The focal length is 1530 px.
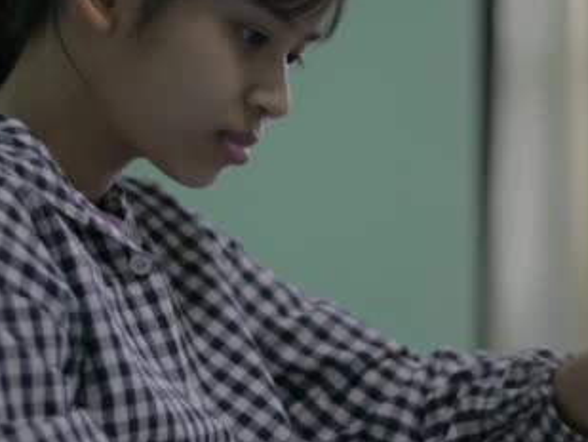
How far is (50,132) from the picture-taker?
1.03 metres

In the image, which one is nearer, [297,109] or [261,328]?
[261,328]

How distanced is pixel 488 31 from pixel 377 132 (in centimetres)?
28

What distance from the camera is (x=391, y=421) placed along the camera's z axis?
1152mm

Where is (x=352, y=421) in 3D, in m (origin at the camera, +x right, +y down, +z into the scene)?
(0.05, 0.15, 1.17)

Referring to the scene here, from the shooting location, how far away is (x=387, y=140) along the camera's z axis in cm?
279

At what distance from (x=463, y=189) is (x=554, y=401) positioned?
67.2 inches

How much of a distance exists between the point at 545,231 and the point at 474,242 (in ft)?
0.48

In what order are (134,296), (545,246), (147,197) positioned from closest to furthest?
(134,296) → (147,197) → (545,246)

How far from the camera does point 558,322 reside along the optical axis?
2.70m

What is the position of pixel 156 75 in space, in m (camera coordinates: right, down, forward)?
(-0.09, -0.10, 1.00)

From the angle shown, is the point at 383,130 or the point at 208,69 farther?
the point at 383,130

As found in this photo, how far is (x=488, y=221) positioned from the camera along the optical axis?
2791 mm

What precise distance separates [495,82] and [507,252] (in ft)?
1.01

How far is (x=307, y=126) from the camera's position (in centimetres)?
280

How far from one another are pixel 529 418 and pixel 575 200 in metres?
1.64

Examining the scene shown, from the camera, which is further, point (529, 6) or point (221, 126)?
point (529, 6)

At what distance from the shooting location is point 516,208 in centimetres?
273

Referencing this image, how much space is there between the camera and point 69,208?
34.8 inches

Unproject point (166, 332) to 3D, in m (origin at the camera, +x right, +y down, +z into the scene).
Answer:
(-0.08, 0.07, 0.99)

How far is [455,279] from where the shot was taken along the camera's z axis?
2795 millimetres

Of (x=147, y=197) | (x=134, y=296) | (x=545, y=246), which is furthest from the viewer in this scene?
(x=545, y=246)

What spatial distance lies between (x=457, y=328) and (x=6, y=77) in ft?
5.83
